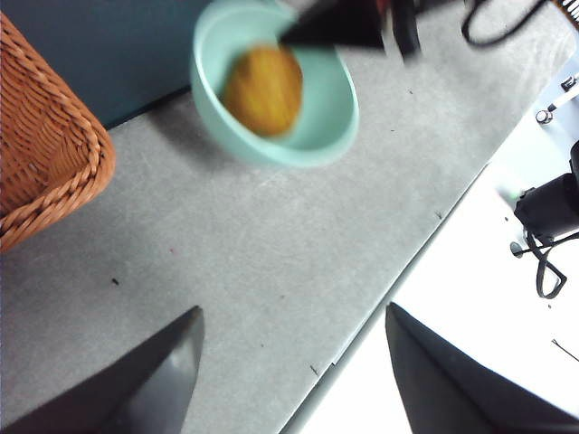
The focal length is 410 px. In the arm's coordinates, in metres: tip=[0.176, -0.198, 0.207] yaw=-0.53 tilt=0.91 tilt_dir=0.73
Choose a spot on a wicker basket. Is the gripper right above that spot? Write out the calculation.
Wicker basket: at (57, 157)
Going straight down, the gripper lands at: (195, 385)
Offset right in the picture ≈ -0.108 m
Offset up in the picture ≈ 0.125 m
Picture right, in the arm's axes = (cos(yaw), sin(yaw)) = (cos(-0.53), sin(-0.53)) = (0.863, -0.506)
Picture up, in the arm's axes = (-sin(yaw), cos(yaw)) = (0.506, 0.863)
Move = offset right · picture right + offset up · picture up = -0.108 · (0.863, -0.506) + 0.125 · (0.506, 0.863) = (-0.030, 0.163) m
Target = tip + move = (0.176, -0.198) + (-0.030, 0.163) = (0.146, -0.035) m
Length of the move = √((-0.030)² + 0.163²) = 0.166 m
Lined up (within 0.02 m)? 0.166 ≥ 0.02, so no
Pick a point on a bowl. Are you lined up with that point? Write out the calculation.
Bowl: at (230, 26)
Going straight down, the gripper lands at: (195, 385)
Offset right in the picture ≈ -0.015 m (measured parallel to the ground, though from here the point appears right of the landing spot)
Offset up in the picture ≈ 0.244 m
Picture right, in the arm's axes = (cos(yaw), sin(yaw)) = (cos(-0.53), sin(-0.53)) = (0.863, -0.506)
Picture up, in the arm's axes = (-sin(yaw), cos(yaw)) = (0.506, 0.863)
Move = offset right · picture right + offset up · picture up = -0.015 · (0.863, -0.506) + 0.244 · (0.506, 0.863) = (0.111, 0.218) m
Target = tip + move = (0.176, -0.198) + (0.111, 0.218) = (0.287, 0.020) m
Length of the move = √(0.111² + 0.218²) = 0.245 m
Lined up (within 0.02 m)? 0.245 ≥ 0.02, so no
